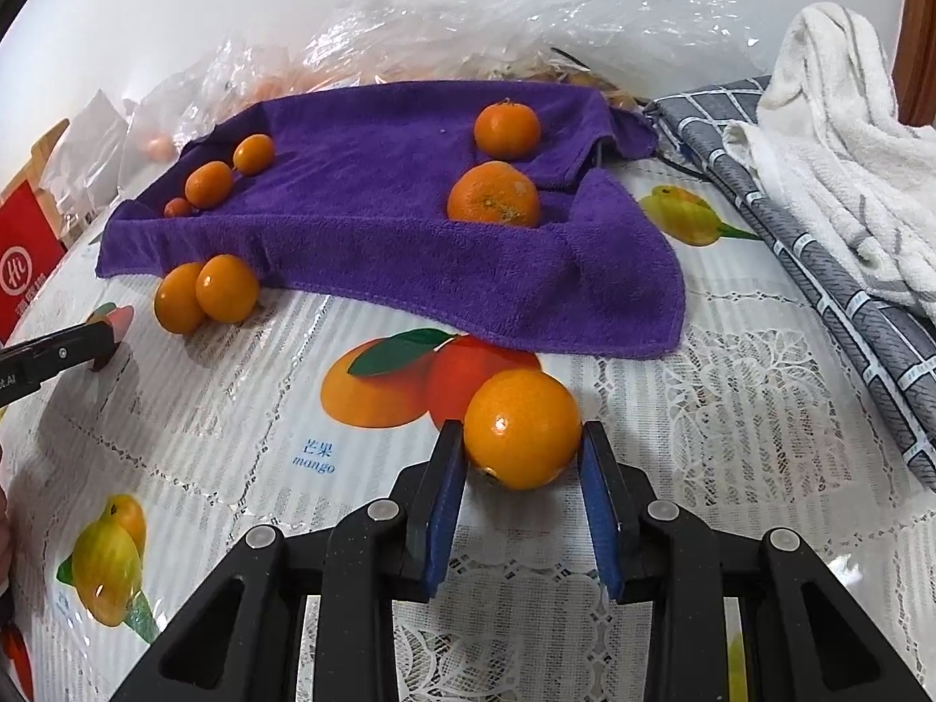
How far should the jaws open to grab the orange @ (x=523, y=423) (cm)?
3.1 centimetres
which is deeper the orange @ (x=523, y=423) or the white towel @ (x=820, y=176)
the white towel
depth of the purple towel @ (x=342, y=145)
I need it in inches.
11.0 inches
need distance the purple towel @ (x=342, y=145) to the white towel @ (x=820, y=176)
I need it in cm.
32.8 centimetres
